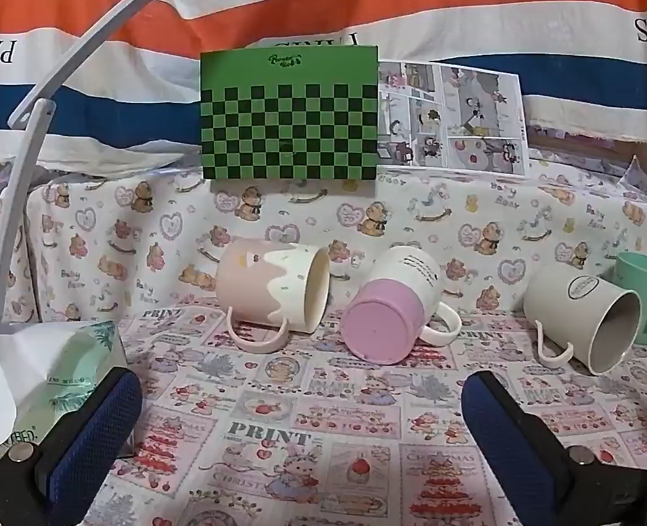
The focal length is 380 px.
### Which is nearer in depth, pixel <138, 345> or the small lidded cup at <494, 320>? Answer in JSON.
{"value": null}

### Out of pixel <264, 47> and the tissue pack, which is closer in? Answer in JSON.
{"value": "tissue pack"}

### Camera distance of the pink-and-white cup at <390, 310> in metres? A rough figure will do. Answer in JSON.
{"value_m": 0.29}

